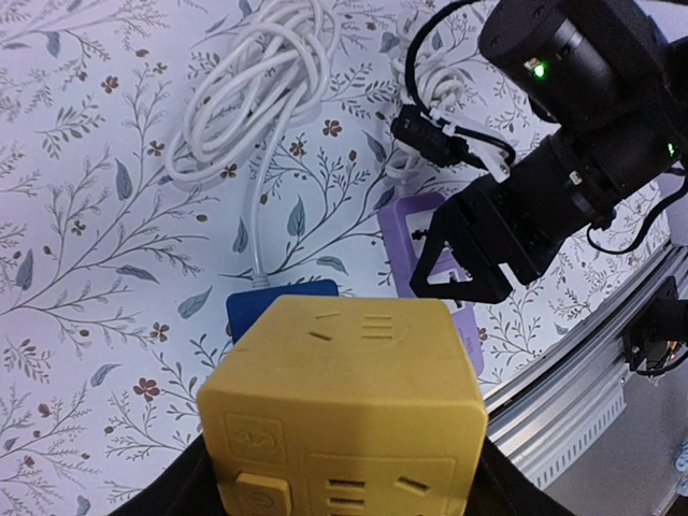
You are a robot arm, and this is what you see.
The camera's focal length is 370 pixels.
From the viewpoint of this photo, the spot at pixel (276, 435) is 2.6 inches away.
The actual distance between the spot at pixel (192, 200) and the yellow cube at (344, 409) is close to 9.3 inches.
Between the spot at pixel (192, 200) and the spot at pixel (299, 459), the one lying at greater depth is the spot at pixel (192, 200).
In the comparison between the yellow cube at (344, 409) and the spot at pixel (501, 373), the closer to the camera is the yellow cube at (344, 409).
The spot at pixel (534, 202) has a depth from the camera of 7.4 inches.
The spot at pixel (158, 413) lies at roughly 9.3 inches from the camera.
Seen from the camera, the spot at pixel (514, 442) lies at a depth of 12.6 inches.
